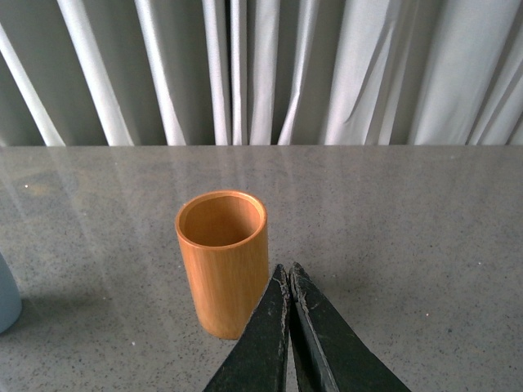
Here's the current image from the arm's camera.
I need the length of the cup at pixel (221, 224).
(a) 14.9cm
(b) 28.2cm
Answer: a
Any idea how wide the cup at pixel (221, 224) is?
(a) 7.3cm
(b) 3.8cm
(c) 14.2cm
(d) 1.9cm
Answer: a
